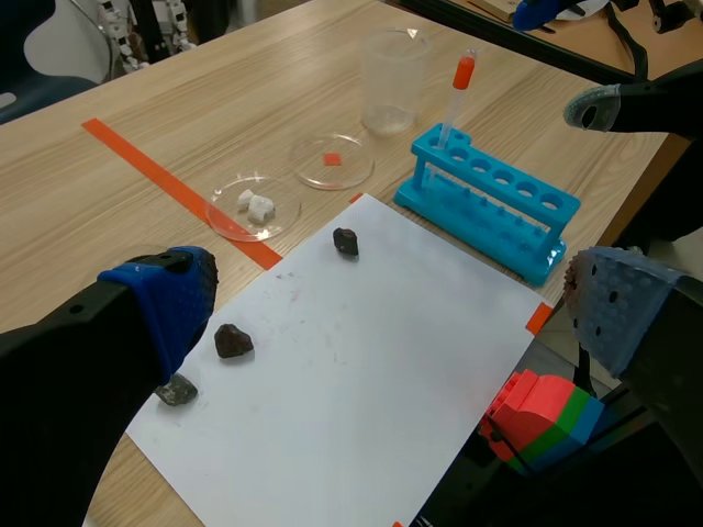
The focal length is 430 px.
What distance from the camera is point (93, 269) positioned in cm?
37.5

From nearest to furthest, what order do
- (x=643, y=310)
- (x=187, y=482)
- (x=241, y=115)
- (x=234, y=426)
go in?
(x=643, y=310), (x=187, y=482), (x=234, y=426), (x=241, y=115)

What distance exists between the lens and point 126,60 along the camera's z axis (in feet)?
5.139

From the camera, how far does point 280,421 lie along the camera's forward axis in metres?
0.300

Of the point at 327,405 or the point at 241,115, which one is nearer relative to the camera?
the point at 327,405

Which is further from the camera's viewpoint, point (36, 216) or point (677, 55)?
point (677, 55)

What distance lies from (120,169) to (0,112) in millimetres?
855

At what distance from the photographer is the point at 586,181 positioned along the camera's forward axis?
0.479 metres

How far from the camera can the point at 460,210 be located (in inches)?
16.45

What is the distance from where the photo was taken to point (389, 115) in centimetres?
50.4

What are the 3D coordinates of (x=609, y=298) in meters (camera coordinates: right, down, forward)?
(0.055, 0.006, 0.092)

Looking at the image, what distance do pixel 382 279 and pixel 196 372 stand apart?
0.557ft

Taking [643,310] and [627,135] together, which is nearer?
[643,310]

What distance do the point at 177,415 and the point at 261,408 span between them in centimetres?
5.8

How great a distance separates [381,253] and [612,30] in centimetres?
69.1

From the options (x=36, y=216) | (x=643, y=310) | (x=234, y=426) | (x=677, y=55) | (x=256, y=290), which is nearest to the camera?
(x=643, y=310)

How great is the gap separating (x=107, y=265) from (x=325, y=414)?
0.776 feet

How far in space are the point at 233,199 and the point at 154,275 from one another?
0.366m

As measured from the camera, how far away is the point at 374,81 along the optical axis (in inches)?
18.72

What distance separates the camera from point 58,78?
1.096 meters

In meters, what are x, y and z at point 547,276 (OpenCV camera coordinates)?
(0.167, 0.004, 0.375)

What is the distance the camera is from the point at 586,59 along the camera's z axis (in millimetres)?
686

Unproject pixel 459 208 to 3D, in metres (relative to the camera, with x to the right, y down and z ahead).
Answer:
(0.101, -0.061, 0.420)
